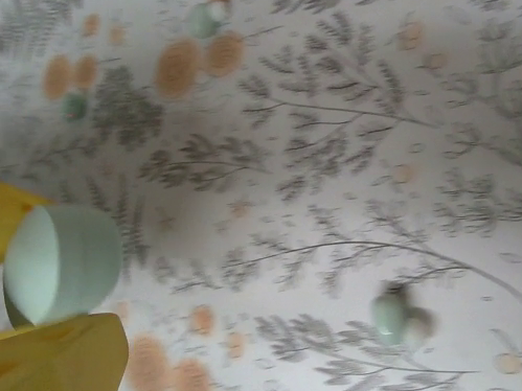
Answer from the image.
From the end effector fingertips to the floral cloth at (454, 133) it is 11.9 centimeters.
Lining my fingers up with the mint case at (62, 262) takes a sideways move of 8.6 centimeters to the left.
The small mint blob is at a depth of 32.6 centimeters.
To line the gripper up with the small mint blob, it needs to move 19.7 centimeters to the left.
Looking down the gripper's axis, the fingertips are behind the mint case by 4.0 centimeters.
